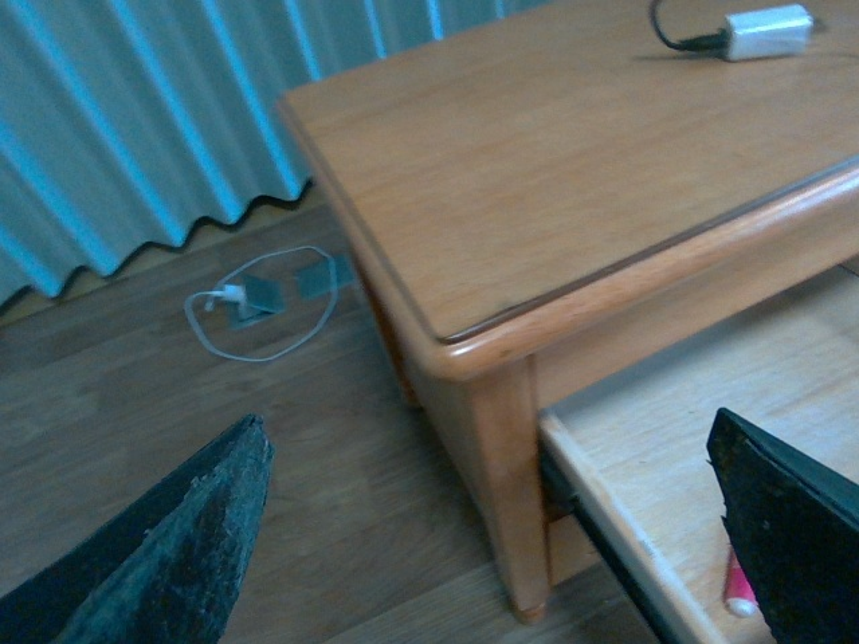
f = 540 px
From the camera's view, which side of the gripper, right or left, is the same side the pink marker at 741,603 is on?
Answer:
right
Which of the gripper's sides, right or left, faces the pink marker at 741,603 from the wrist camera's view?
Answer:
right
